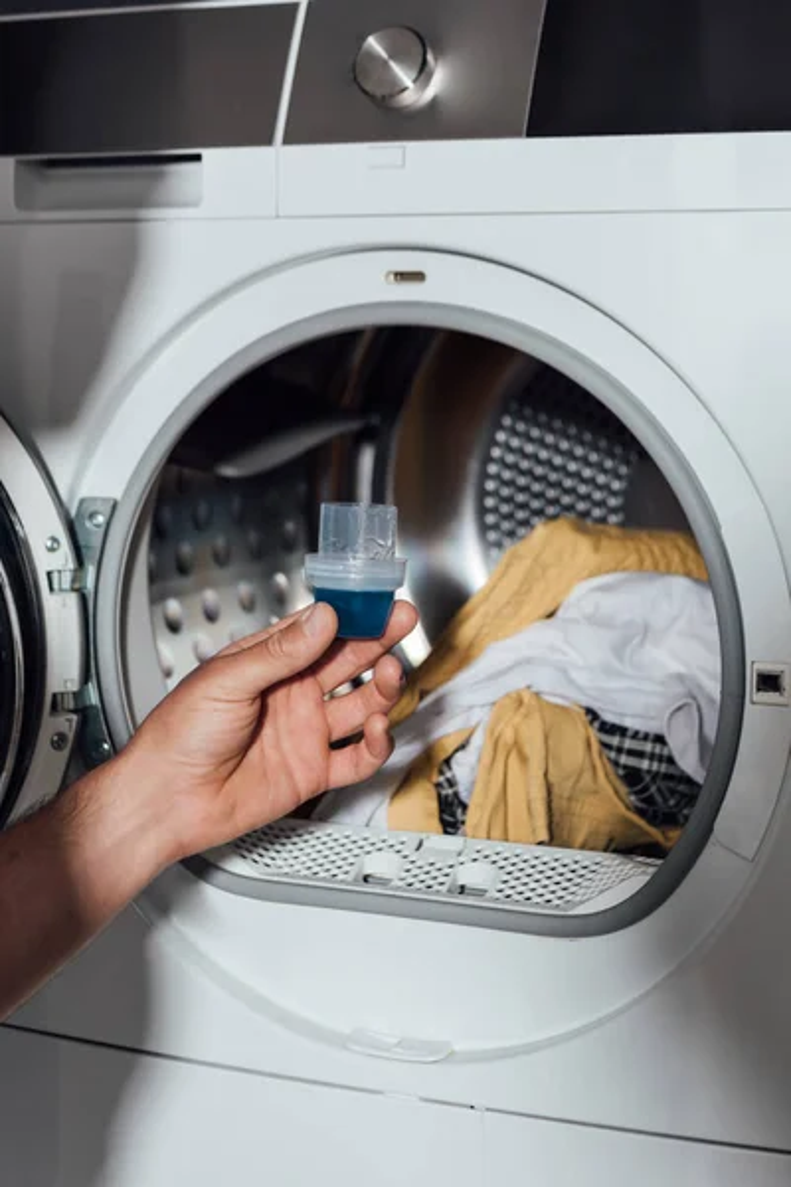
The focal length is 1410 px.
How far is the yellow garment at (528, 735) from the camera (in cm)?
118.6
